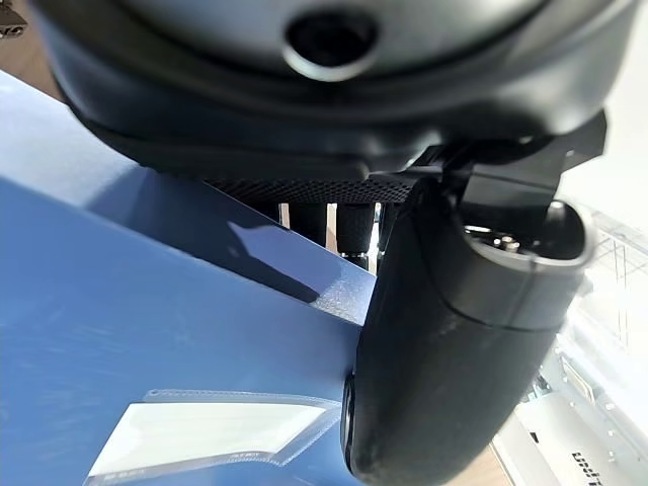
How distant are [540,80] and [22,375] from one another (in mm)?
123

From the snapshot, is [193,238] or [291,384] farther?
[291,384]

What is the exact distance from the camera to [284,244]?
0.330 feet

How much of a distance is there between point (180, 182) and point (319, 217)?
0.062 metres

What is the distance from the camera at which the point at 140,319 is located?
0.246 feet

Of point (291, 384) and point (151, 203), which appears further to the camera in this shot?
point (291, 384)

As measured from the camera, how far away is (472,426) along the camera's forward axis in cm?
7.0

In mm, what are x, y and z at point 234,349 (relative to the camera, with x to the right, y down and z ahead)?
(-30, 28, 88)

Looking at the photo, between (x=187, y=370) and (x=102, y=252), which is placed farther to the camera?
(x=187, y=370)

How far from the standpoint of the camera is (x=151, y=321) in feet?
0.250

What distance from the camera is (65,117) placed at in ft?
0.260

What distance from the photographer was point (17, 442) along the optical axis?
0.089 metres

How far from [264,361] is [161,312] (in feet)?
0.110

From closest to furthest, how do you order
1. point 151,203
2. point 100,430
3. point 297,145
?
point 297,145
point 151,203
point 100,430

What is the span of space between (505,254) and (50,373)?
107mm

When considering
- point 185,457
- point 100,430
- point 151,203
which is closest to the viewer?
point 151,203

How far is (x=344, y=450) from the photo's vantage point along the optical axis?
0.094 meters

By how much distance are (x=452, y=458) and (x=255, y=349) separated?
0.193 ft

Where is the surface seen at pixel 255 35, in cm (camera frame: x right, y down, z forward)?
(-1.1, -2.8, 4.0)

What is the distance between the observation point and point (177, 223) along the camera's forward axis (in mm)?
74

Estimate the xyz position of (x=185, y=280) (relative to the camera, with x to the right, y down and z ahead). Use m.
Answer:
(-0.036, 0.006, 0.072)

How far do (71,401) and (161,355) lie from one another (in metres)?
0.029

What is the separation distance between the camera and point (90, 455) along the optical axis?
0.101 meters
